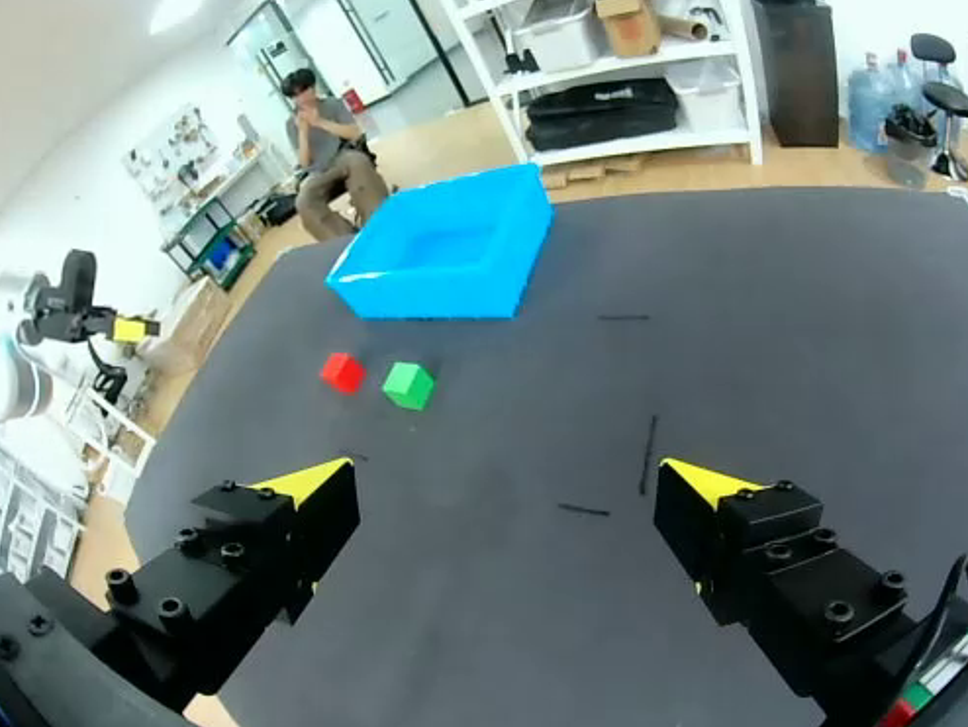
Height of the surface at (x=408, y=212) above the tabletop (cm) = 5
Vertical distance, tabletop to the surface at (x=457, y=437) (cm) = 0
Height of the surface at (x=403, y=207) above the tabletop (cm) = 6
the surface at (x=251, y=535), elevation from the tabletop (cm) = 22
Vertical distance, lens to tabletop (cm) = 26
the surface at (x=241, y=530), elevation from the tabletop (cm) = 22
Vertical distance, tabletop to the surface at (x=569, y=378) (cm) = 0
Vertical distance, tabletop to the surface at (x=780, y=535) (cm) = 18
